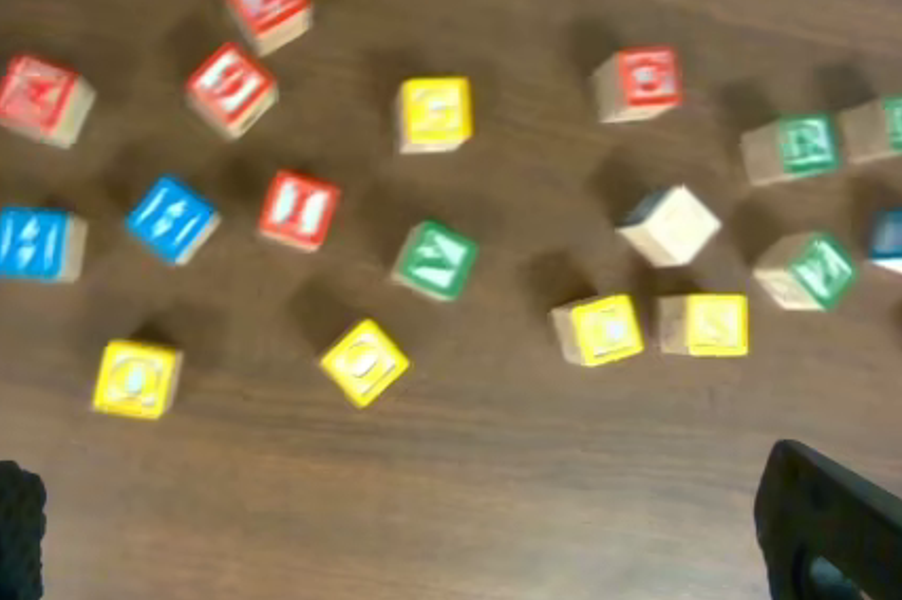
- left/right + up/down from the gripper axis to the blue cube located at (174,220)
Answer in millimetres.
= 95 to the left, 54 down
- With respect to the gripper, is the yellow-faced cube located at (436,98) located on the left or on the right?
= right
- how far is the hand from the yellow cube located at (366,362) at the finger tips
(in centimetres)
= 23.0
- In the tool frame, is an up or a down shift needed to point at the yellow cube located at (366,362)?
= down
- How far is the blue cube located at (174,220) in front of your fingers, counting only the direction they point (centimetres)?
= 22.3
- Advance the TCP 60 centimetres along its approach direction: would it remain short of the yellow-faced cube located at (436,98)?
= no
